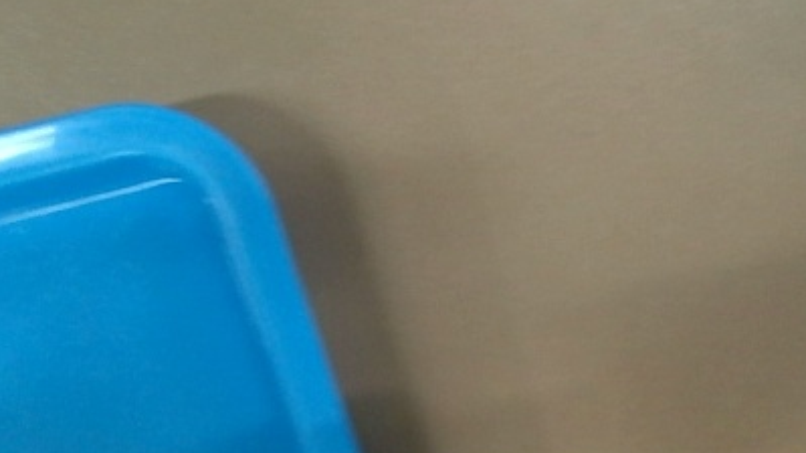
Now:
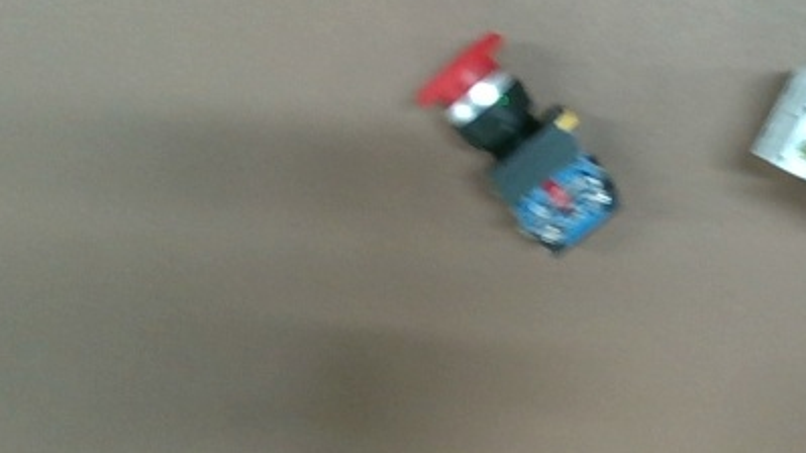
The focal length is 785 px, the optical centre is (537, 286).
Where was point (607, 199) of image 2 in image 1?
out of view
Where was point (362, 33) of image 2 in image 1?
out of view
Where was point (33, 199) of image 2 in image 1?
[655, 386]
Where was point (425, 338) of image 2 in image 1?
out of view
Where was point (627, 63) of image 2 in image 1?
out of view
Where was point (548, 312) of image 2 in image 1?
out of view
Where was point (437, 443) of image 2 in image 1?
out of view
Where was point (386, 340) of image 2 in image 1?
out of view
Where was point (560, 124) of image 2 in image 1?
out of view
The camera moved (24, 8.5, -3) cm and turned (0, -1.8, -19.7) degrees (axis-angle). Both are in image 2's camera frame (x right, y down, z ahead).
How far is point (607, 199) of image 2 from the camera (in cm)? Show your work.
Same point in image 1: out of view, so can't triangulate
Depth ≈ 28.4 cm
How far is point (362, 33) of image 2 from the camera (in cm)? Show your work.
Same point in image 1: out of view, so can't triangulate
Depth ≈ 29.3 cm
